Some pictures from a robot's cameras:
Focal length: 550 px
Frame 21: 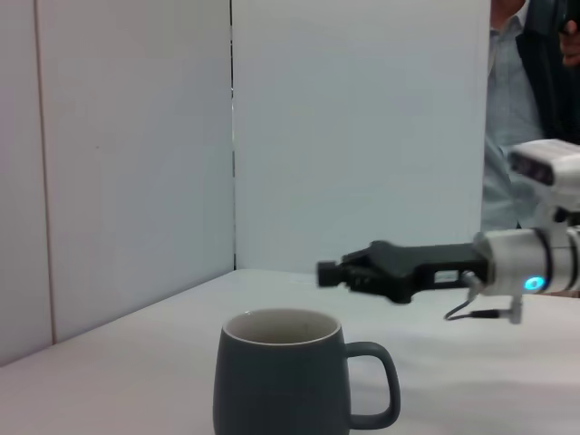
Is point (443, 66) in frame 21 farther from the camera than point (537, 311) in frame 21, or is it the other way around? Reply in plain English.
Between point (443, 66) in frame 21 and point (537, 311) in frame 21, the more distant from the lens is point (443, 66) in frame 21.
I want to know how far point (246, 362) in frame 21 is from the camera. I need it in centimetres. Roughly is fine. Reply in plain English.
The camera sees point (246, 362) in frame 21 at a depth of 30 centimeters.
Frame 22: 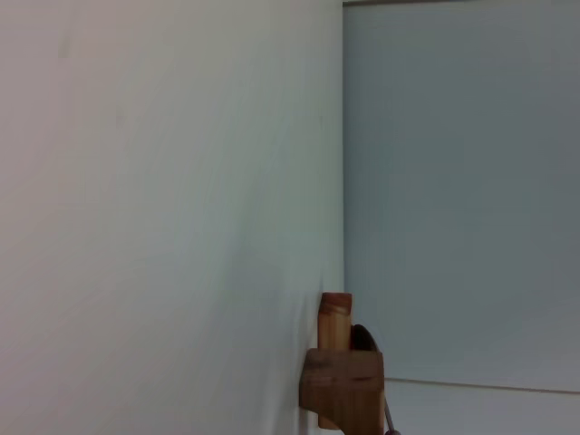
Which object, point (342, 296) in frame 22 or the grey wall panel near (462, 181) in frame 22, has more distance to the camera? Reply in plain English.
Comparing how far point (342, 296) in frame 22 and the grey wall panel near (462, 181) in frame 22 are from the camera, the farther is the grey wall panel near (462, 181) in frame 22.
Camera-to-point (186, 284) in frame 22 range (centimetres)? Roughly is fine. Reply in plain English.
Point (186, 284) in frame 22 has a depth from the camera of 8 centimeters.
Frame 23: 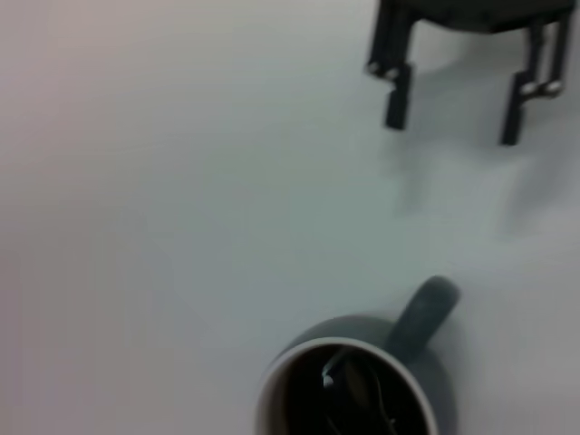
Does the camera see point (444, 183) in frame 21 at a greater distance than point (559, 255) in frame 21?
Yes
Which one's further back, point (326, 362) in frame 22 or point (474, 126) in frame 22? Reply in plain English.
In terms of distance to the camera, between point (326, 362) in frame 22 and point (474, 126) in frame 22 the larger belongs to point (474, 126) in frame 22.
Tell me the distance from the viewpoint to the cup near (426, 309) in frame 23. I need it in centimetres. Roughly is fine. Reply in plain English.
The cup near (426, 309) in frame 23 has a depth from the camera of 24 centimeters.
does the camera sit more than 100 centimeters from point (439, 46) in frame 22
No
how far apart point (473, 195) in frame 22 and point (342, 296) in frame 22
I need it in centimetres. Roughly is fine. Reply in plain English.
The straight-line distance between point (473, 195) in frame 22 and point (342, 296) in frame 22 is 27 centimeters.
